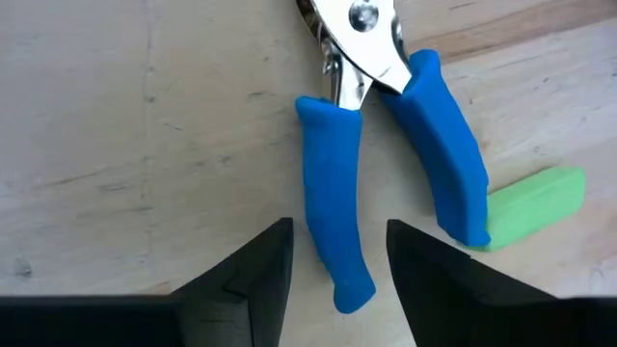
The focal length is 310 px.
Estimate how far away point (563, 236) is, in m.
0.158
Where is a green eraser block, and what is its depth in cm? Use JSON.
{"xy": [535, 204], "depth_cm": 13.0}
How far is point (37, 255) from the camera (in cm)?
8.6
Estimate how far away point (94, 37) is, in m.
0.073
